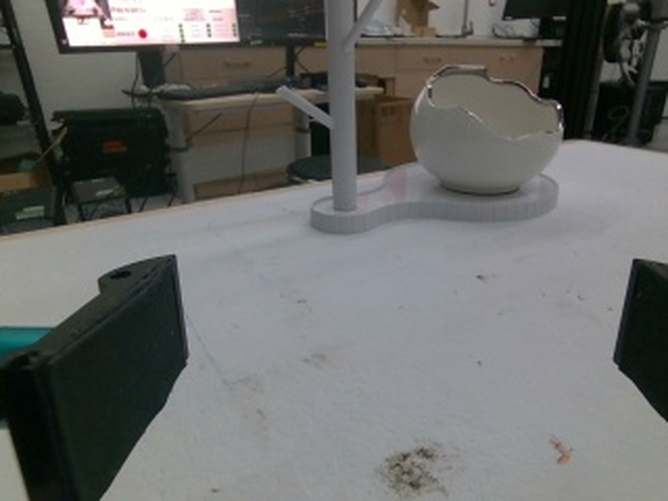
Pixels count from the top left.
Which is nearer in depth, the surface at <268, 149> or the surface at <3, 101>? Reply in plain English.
The surface at <268, 149> and the surface at <3, 101> differ in depth, and the closer of them is the surface at <268, 149>.
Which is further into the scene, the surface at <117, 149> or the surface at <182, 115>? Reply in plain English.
Of the surface at <117, 149> and the surface at <182, 115>, the camera is farther from the surface at <117, 149>.
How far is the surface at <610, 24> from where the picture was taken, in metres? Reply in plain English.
The surface at <610, 24> sits 2.50 m from the camera.
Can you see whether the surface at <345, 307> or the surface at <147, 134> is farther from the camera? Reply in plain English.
Looking at the surface at <345, 307> and the surface at <147, 134>, the one further back is the surface at <147, 134>.
